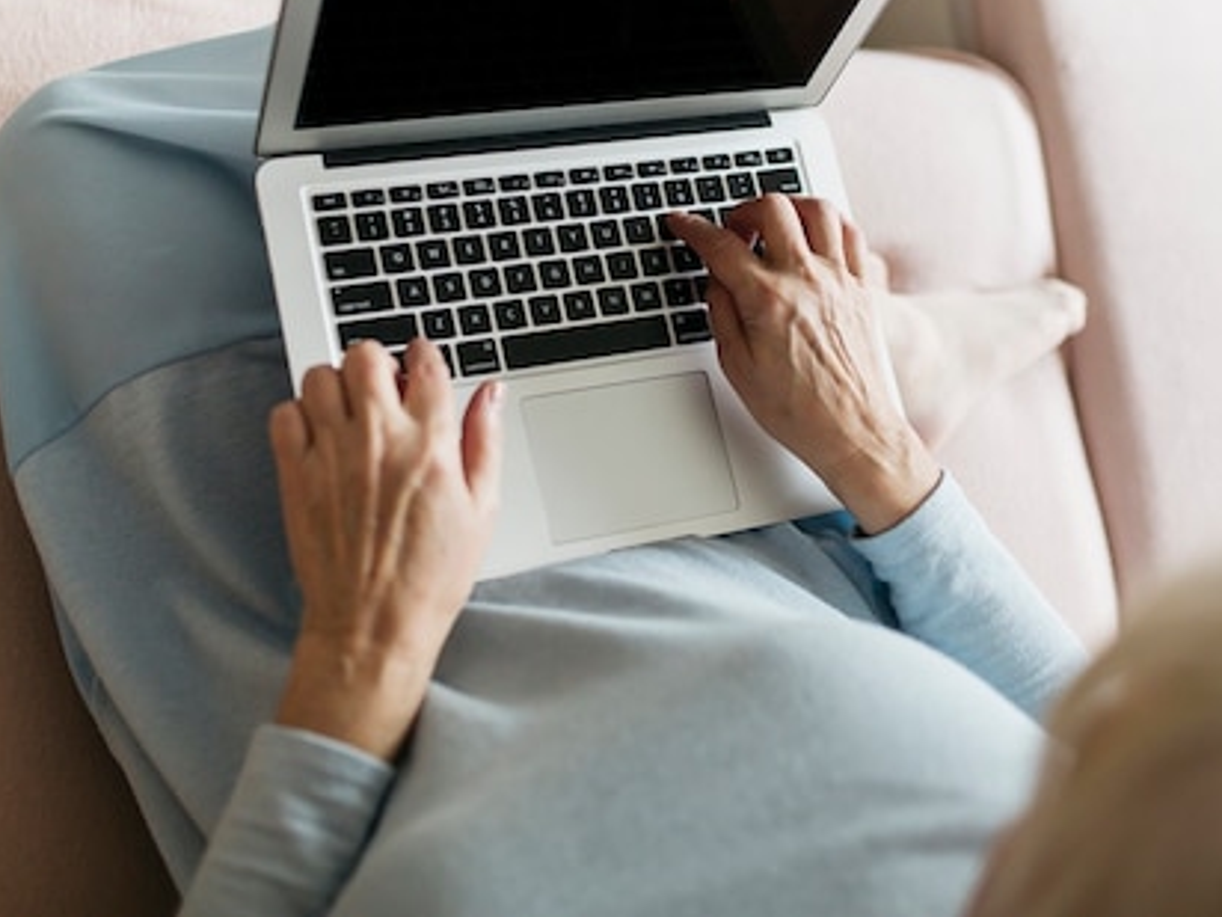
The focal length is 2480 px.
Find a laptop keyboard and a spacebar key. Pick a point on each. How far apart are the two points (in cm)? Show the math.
Laptop keyboard: pixel (532, 256), depth ≈ 134.3 cm
Spacebar key: pixel (585, 342), depth ≈ 134.3 cm
Offset in the image plane ≈ 5.5 cm
Depth offset = 134.3 - 134.3 = 0.0 cm
Total distance = sqrt(offset in the image plane^2 + depth offset^2) = sqrt(5.5^2 + 0.0^2) = 5.5 cm
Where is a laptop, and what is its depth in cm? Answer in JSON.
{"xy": [573, 140], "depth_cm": 137.5}
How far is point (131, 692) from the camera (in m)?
1.25
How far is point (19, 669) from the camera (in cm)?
130.2
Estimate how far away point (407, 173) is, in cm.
132.7
